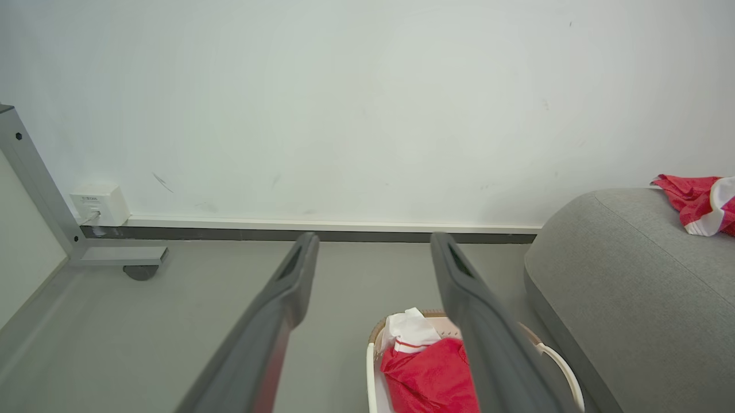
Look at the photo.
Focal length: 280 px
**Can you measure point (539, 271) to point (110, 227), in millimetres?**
About 1049 millimetres

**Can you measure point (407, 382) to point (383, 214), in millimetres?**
About 455 millimetres

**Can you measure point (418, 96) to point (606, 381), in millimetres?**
About 646 millimetres

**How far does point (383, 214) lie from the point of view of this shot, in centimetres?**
About 79.9 centimetres

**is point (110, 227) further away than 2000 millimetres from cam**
No

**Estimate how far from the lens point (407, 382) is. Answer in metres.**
About 0.433 metres

